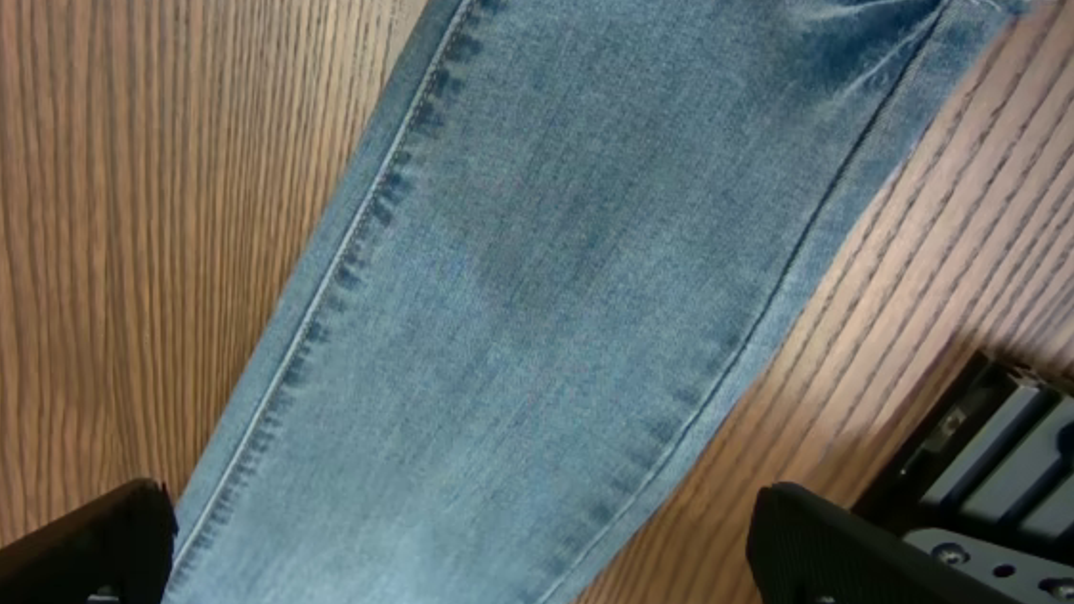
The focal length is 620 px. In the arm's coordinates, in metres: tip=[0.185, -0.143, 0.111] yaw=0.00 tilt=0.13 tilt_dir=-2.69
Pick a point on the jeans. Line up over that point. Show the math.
Jeans: at (660, 106)
Where the gripper would land: (505, 223)
Offset right in the image ≈ 0.043 m
Offset up in the image ≈ 0.038 m
Image right, in the arm's axes = (cos(yaw), sin(yaw)) = (cos(0.00), sin(0.00)) = (1.000, 0.000)
Image up, in the arm's axes = (-sin(yaw), cos(yaw)) = (0.000, 1.000)
Move = offset right × image right + offset up × image up = 0.043 × (1.000, 0.000) + 0.038 × (0.000, 1.000) = (0.043, 0.038) m
Target = tip + move = (0.185, -0.143) + (0.043, 0.038) = (0.228, -0.105) m
Distance to move = √(0.043² + 0.038²) = 0.057 m
Lined up before moving (within 0.02 m)? 0.057 ≥ 0.02, so no
